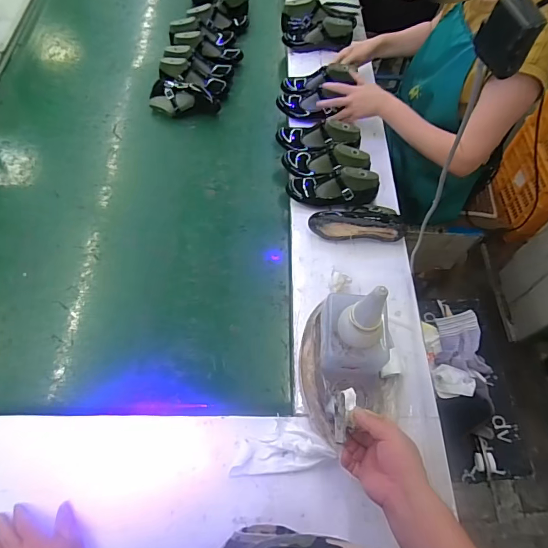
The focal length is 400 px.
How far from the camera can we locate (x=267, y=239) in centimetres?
92.2

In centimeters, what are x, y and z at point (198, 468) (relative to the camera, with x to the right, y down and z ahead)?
(-12.3, 31.6, 64.2)

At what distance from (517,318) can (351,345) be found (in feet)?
3.90

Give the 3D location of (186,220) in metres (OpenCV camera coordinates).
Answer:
(-0.211, -0.128, 0.950)

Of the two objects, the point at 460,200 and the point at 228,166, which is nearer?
the point at 228,166

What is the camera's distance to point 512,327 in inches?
59.87

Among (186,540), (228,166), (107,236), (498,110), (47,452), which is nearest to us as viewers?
(186,540)

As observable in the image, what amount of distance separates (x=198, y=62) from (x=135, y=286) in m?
0.68

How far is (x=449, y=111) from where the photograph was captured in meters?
0.92

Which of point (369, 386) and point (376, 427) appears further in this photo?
point (369, 386)

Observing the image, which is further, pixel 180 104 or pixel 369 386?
pixel 180 104

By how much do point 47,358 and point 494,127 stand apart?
41.03 inches

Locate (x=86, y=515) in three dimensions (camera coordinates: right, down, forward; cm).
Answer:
(-28.9, 37.4, 61.2)

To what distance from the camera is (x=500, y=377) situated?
1.49m

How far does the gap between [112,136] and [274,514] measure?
0.98 m

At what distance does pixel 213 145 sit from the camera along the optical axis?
1.06 metres

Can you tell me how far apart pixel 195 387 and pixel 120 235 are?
1.357 ft

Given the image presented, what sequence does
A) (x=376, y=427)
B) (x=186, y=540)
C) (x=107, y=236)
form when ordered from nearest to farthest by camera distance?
1. (x=376, y=427)
2. (x=186, y=540)
3. (x=107, y=236)

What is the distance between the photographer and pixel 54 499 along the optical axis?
62.0 cm

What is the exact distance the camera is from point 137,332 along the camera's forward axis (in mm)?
807

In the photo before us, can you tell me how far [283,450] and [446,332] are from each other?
446mm

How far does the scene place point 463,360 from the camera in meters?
0.83

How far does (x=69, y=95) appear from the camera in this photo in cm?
115.3
